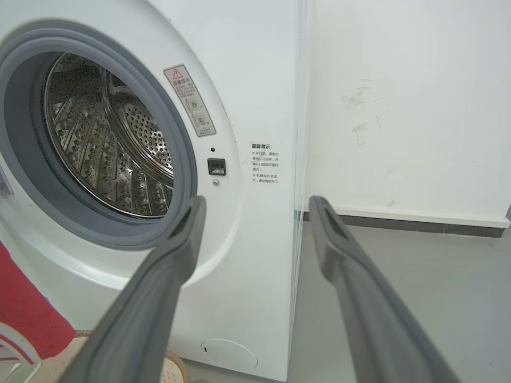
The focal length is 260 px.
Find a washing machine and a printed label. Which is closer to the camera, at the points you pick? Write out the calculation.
Washing machine: pixel (114, 102), depth ≈ 75.8 cm
Printed label: pixel (178, 76), depth ≈ 29.1 cm
Comparison: 29.1 < 75.8
Closer: printed label
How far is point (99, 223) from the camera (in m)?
0.48
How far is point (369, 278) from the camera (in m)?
0.07
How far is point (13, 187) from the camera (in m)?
0.45
